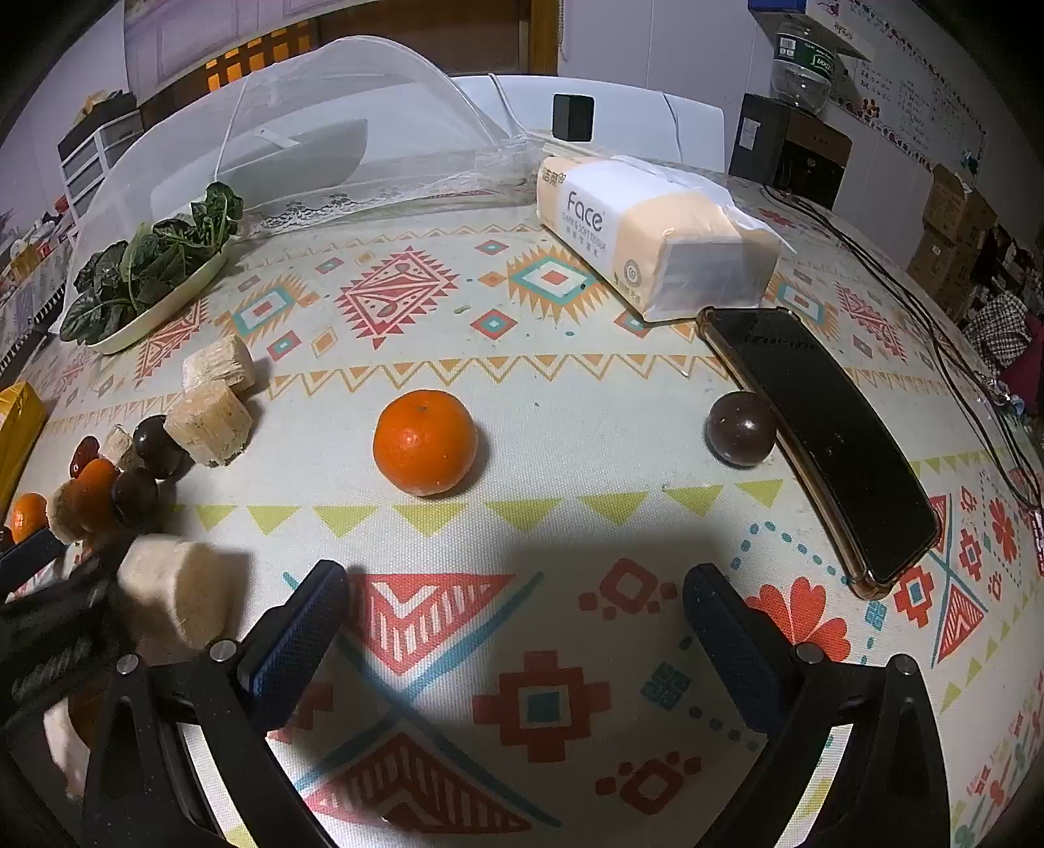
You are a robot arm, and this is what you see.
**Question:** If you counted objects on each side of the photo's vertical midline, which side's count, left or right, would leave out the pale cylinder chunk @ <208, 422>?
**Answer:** right

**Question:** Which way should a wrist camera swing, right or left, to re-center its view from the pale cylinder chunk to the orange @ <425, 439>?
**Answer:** right

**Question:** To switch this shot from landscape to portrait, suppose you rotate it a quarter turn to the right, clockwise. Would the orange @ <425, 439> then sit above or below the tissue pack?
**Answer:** above

